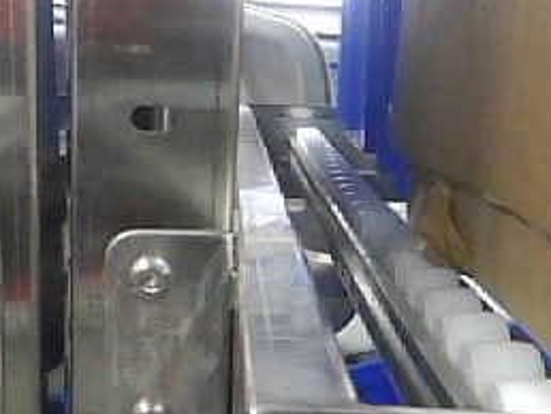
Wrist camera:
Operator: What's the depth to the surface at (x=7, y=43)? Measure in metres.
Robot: 0.287 metres
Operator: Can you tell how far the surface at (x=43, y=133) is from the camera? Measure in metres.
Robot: 0.302 metres
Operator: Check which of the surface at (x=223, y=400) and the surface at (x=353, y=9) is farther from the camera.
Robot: The surface at (x=353, y=9)
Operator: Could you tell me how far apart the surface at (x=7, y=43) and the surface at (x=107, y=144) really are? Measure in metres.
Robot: 0.042 metres
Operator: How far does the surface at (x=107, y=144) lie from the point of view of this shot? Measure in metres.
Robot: 0.309 metres
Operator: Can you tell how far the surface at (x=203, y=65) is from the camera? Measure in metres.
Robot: 0.304 metres
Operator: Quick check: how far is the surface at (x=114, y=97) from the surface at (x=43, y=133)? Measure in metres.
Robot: 0.023 metres
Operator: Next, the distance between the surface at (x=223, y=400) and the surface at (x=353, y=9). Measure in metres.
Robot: 0.583 metres
